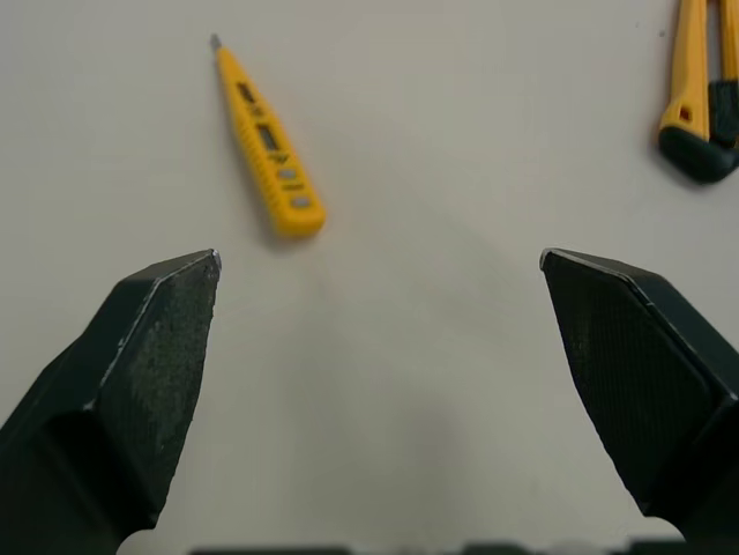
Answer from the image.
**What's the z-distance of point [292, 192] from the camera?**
Close to 0.159 m.

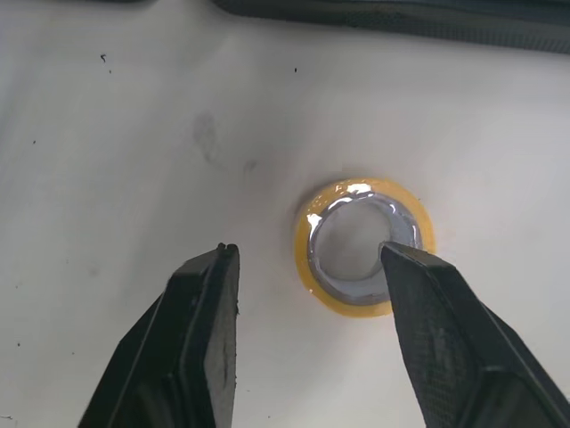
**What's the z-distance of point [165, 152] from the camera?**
Close to 0.124 m.

